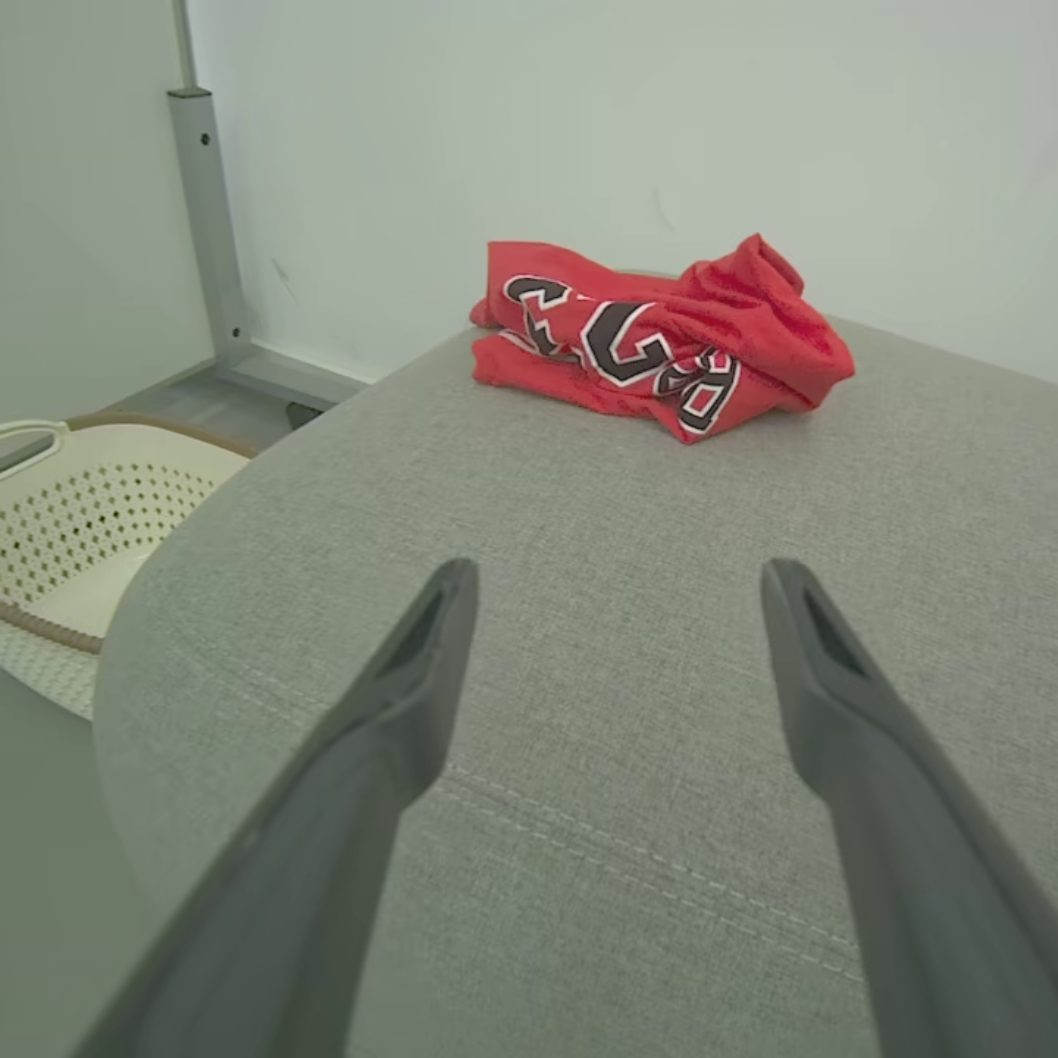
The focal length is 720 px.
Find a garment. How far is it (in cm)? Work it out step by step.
Location: (656, 338)
Edge pixels: (474, 345), (840, 335)
Apparent size = √((840 − 474)² + (345 − 335)²) = 366 px
Physical size ≈ 18.0 cm
Distance from the camera = focal length × physical size / apparent size = 720 × 18.0 / 366 = 35.4 cm
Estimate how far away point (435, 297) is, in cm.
79.5
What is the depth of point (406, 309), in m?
0.816
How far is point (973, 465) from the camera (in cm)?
34.7
